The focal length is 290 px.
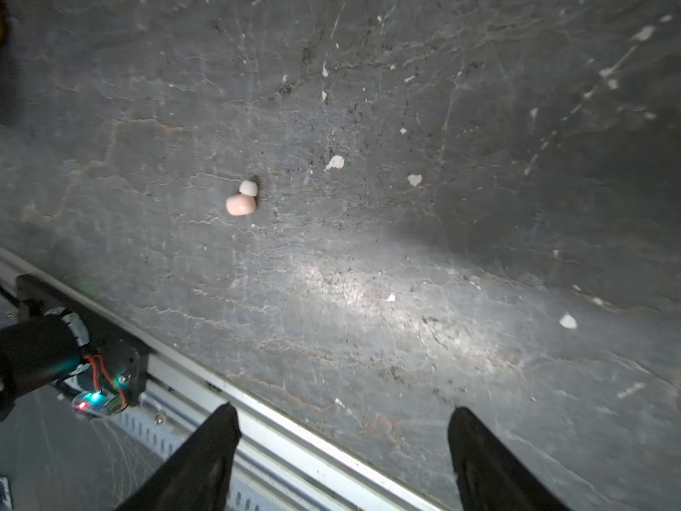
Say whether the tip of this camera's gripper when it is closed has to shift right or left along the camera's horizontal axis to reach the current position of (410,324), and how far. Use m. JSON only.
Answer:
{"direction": "right", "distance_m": 0.046}

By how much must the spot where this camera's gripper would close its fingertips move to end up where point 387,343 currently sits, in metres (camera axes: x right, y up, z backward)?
(0.032, -0.006, -0.103)

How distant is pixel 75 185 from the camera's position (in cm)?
28.2

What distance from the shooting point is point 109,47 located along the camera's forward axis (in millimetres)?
235

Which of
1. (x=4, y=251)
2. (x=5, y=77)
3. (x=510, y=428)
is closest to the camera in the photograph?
(x=510, y=428)

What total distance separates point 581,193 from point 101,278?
0.398 meters

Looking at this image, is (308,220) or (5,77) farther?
(5,77)

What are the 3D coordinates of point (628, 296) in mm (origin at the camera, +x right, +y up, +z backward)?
(148, -20, -145)

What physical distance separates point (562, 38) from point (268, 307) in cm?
23.1

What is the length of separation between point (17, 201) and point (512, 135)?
482mm

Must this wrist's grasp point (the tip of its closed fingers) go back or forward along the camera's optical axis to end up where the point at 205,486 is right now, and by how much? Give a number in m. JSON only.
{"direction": "back", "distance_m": 0.022}

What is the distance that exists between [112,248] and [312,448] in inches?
10.10

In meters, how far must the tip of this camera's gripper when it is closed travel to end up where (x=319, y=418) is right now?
0.154

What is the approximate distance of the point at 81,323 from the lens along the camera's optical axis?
0.300 metres

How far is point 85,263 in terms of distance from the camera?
0.982 feet

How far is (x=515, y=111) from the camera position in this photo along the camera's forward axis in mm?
148

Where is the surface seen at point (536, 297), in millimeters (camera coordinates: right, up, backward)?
(111, -23, -160)

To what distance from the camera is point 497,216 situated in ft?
0.522

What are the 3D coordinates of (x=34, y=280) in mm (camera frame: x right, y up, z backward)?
(-349, -27, -330)

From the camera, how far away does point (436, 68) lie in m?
0.157

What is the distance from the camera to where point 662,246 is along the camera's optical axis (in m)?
0.137

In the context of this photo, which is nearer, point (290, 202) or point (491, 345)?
point (491, 345)

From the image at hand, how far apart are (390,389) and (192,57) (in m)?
0.266

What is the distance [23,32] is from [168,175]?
0.202 meters

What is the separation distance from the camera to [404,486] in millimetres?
213

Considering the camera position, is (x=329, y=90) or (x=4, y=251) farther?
(x=4, y=251)

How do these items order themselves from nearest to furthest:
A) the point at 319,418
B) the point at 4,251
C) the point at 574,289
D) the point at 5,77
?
the point at 574,289 → the point at 319,418 → the point at 5,77 → the point at 4,251
